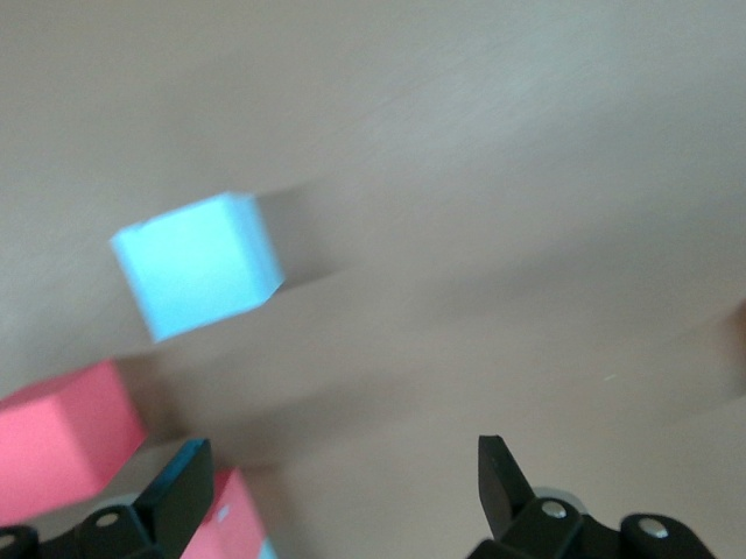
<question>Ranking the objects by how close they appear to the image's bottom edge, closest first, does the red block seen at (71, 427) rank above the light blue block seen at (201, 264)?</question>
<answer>yes</answer>
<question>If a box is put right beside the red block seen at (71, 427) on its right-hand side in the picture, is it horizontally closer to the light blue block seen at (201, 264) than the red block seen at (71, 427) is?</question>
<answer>yes</answer>
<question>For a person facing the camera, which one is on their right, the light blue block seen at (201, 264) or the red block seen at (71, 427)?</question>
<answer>the red block</answer>
